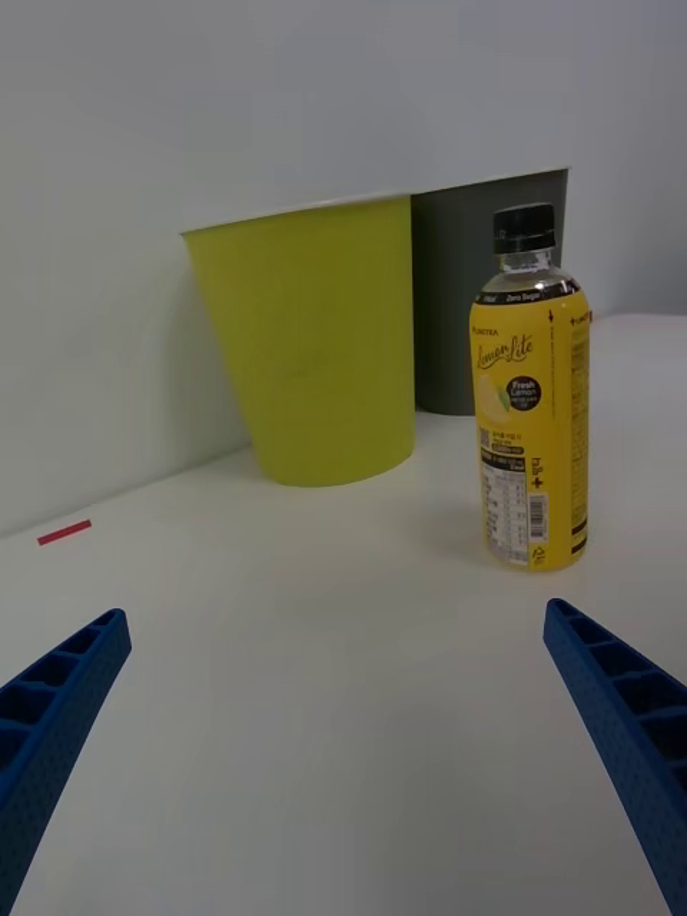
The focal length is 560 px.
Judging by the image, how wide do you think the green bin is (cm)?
Around 17 centimeters

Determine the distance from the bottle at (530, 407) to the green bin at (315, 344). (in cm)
Around 20 centimeters

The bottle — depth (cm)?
Around 30 centimeters

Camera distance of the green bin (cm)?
Around 45 centimeters

